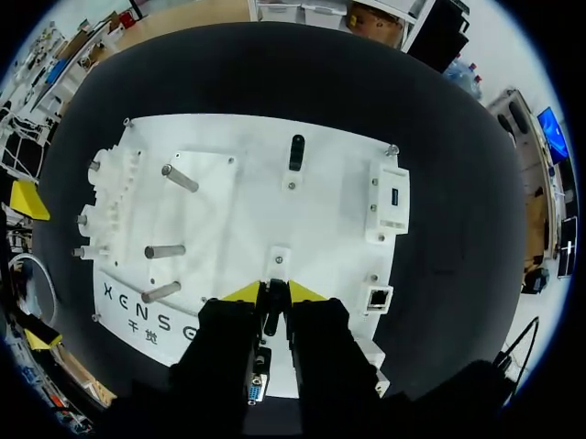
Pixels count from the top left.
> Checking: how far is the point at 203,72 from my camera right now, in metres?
0.159
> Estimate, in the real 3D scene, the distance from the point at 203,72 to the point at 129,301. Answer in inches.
10.2
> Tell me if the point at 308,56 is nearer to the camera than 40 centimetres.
yep
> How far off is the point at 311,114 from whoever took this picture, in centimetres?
15.6
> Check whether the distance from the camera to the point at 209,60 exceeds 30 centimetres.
nope
